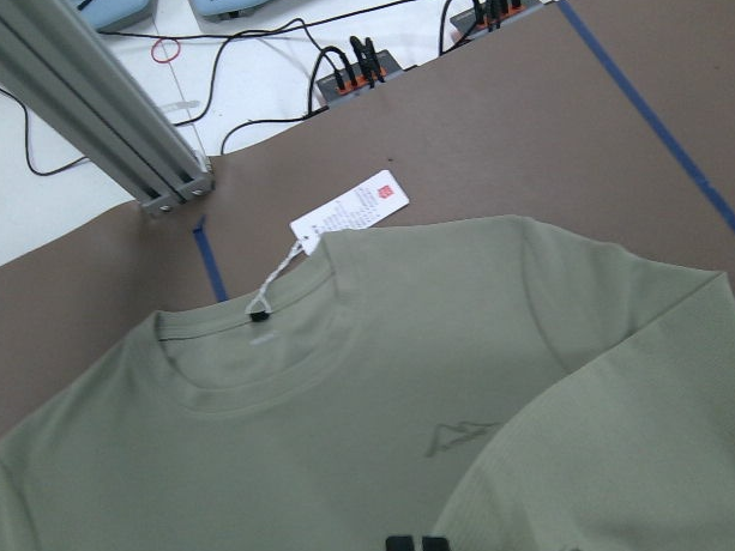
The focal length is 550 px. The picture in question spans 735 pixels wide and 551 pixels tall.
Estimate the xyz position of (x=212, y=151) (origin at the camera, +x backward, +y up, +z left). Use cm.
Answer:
(-65.8, 14.7, 18.4)

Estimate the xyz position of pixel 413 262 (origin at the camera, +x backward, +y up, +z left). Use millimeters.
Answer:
(-459, 10, -38)

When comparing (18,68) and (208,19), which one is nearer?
(18,68)

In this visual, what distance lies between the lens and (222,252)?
492mm

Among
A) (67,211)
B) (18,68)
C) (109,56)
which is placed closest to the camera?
(18,68)

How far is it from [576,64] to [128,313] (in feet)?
1.497

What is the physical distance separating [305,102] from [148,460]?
1.407ft

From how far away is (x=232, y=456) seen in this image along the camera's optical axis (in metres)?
0.429

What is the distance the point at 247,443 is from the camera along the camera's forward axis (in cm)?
43.1

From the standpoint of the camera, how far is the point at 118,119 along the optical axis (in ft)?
1.307

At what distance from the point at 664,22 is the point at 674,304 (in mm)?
269

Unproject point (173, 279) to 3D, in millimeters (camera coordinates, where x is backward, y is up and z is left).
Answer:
(-490, -4, 171)

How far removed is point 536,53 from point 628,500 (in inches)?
15.04

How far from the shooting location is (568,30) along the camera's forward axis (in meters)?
0.512

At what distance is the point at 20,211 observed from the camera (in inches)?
26.58

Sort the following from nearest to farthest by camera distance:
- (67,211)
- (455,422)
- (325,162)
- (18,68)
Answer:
1. (18,68)
2. (455,422)
3. (325,162)
4. (67,211)

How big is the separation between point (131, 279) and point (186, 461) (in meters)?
0.170

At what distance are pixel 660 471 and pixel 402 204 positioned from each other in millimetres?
277

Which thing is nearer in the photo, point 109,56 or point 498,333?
point 109,56

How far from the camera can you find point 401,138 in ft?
1.646

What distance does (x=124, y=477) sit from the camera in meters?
0.438

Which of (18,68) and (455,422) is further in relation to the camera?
(455,422)

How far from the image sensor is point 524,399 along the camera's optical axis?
0.410 metres
